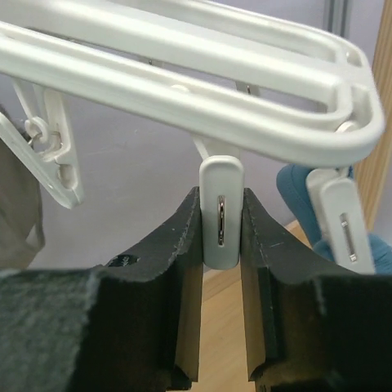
Prompt: If I'm looking through this camera, how far away is the dangling clip at pixel (221, 175)? Spell it out.
Response: eleven centimetres

Prompt: What depth would a depth sensor at the camera report for the point at (215, 184)? Spell it out.
Response: eleven centimetres

Prompt: What's the camera depth reading for the point at (120, 159)? Spell it out.
Response: forty-five centimetres

